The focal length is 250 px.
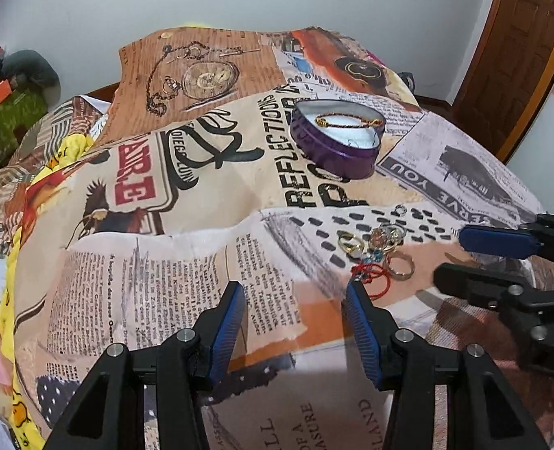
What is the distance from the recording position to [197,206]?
0.195 m

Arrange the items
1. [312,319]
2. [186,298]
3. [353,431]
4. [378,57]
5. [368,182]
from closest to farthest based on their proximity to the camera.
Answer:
[353,431], [312,319], [186,298], [368,182], [378,57]

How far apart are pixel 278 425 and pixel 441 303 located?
11.6 centimetres

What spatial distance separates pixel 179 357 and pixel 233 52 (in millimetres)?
637

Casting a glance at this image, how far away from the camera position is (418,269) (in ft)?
0.482

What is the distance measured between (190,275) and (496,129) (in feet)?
7.056

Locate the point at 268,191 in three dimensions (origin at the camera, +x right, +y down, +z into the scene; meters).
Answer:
(-0.007, -0.026, 0.192)

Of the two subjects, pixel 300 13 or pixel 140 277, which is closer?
pixel 140 277

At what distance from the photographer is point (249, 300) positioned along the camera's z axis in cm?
13.7

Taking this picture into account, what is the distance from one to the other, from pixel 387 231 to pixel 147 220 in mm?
186

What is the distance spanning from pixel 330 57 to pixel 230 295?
749mm

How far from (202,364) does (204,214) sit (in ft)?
0.445

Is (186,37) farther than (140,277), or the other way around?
(186,37)

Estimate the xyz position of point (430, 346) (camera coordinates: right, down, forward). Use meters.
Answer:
(0.051, 0.042, 0.065)

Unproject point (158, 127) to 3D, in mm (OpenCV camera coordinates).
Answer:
(-231, -186, 418)

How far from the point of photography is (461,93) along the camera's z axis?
146.4 centimetres

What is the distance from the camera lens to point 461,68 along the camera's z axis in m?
1.360

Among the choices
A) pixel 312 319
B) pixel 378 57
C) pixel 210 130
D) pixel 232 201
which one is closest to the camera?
pixel 312 319

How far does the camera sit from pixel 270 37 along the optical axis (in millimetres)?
657

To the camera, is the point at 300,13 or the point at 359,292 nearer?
the point at 359,292

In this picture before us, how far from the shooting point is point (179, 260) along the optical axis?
163mm

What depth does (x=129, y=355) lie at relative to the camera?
0.222 feet

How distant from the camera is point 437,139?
0.281 metres
